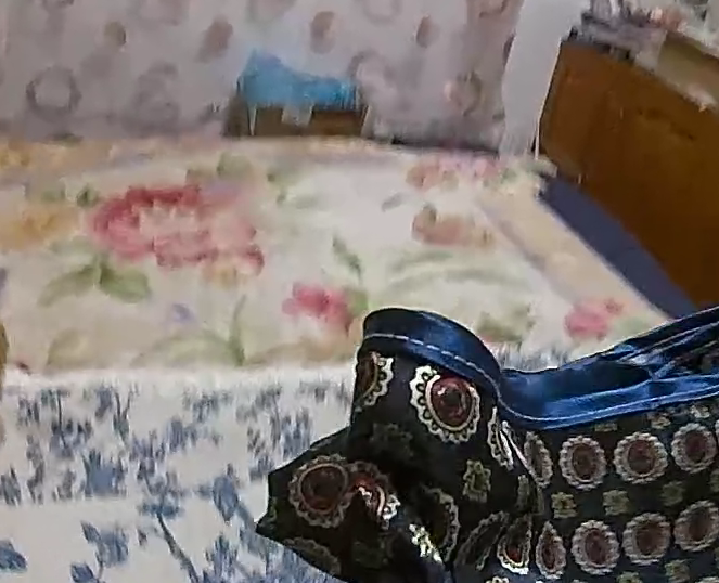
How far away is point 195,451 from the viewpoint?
591 mm

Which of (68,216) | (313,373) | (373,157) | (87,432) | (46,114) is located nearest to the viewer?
(87,432)

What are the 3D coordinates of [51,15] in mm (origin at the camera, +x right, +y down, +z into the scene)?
(-843, -781, 1572)

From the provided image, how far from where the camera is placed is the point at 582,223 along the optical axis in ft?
4.151

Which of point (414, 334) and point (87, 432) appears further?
point (87, 432)

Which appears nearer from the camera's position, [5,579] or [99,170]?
[5,579]

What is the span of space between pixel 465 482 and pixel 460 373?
0.023 m

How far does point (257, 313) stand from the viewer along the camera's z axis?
0.811m

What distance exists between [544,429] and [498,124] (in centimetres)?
214.7

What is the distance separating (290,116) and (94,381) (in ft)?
4.130

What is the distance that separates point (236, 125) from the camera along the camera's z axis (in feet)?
6.025

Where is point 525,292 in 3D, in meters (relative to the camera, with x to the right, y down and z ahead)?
(0.245, -0.002, 0.970)

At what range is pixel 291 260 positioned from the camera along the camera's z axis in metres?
0.948

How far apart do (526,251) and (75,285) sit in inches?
27.82

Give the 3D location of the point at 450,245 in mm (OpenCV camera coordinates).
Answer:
(144, -75, 1063)

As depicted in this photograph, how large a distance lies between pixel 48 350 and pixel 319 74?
1431 millimetres

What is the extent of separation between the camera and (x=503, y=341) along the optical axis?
2.741 ft

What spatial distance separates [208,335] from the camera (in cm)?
75.9

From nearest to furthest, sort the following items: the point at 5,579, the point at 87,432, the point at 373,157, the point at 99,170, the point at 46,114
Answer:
the point at 5,579, the point at 87,432, the point at 99,170, the point at 373,157, the point at 46,114

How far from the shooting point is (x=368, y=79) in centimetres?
196.6

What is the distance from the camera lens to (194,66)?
1795mm

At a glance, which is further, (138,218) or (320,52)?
(320,52)

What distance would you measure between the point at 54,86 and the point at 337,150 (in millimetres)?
923
